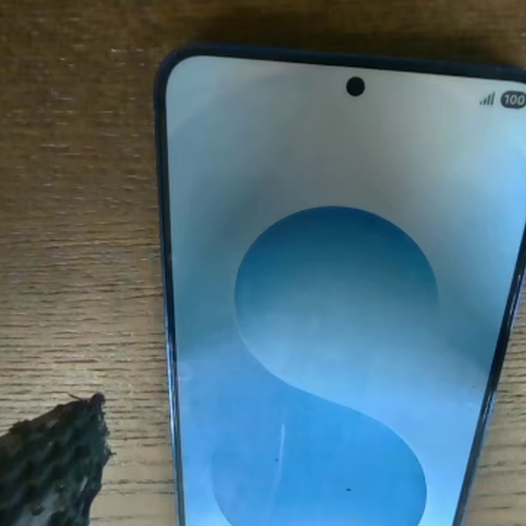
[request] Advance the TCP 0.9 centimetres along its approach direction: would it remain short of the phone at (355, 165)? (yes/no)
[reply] yes
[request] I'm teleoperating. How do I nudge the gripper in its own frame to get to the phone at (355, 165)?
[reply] 0.5 centimetres right, 4.9 centimetres up, 2.0 centimetres forward
